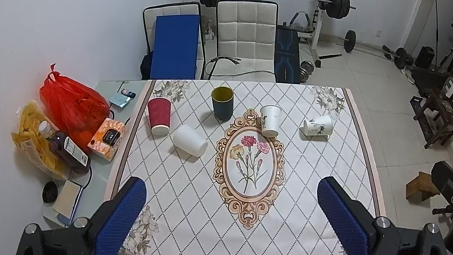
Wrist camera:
Query: Estimate the real-world distance between the table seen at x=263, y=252 and the white cup seen at x=270, y=120.
A. 0.094 m
B. 0.392 m
C. 0.192 m
D. 0.046 m
Result: B
Query: open gripper how much for the dark cup seen at x=222, y=103?
A. 0.028 m
B. 0.018 m
C. 0.070 m
D. 0.044 m
Result: C
Query: What's the physical length of the dark cup seen at x=222, y=103?
A. 0.120 m
B. 0.071 m
Result: A
Query: For this photo, is the table or the dark cup seen at x=222, y=103 closer to the camera?
A. the table
B. the dark cup
Result: A
Query: Depth of the white cup seen at x=270, y=120 from the viewer?
A. 1.089 m
B. 1.833 m
C. 0.384 m
D. 0.647 m
Result: D
